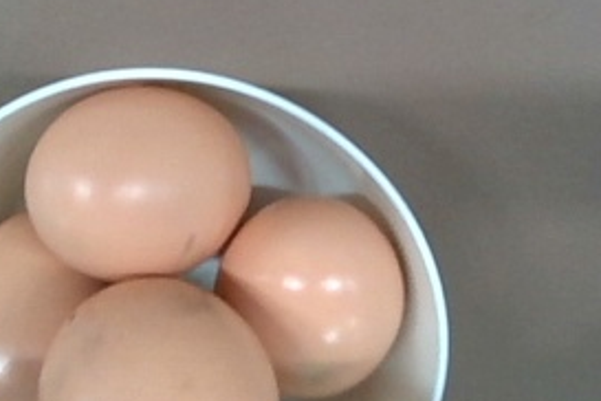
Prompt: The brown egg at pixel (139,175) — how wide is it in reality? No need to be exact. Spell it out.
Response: Five centimetres.

